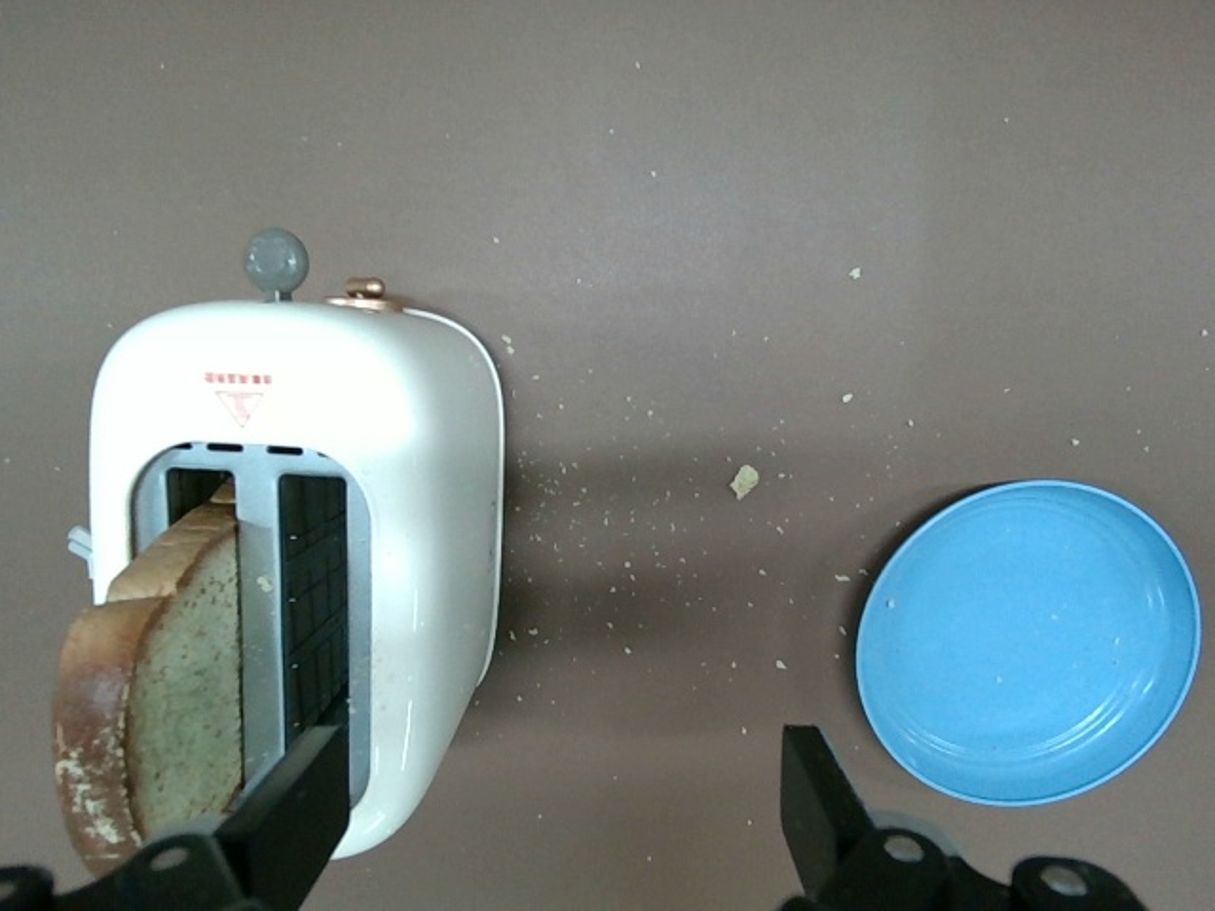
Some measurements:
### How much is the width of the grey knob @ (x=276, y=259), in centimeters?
Approximately 2.3 centimeters

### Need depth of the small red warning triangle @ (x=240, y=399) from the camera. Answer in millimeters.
Approximately 257 millimeters

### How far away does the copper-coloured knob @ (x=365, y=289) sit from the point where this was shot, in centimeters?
Approximately 36.0 centimeters

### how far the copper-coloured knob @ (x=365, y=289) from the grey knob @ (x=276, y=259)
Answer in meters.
Approximately 0.092 meters

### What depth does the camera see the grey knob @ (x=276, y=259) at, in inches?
Approximately 10.6 inches

